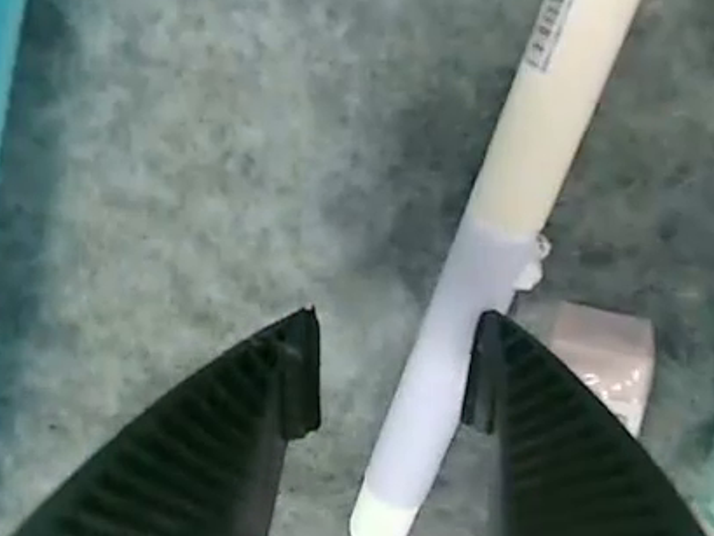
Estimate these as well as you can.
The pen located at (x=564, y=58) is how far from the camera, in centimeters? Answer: About 10.3 centimeters
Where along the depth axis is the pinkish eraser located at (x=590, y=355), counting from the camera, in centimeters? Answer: About 12.0 centimeters
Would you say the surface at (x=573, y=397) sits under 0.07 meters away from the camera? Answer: Nope
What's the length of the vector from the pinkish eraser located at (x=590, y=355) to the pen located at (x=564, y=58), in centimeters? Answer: About 4.5 centimeters
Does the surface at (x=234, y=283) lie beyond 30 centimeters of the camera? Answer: Nope
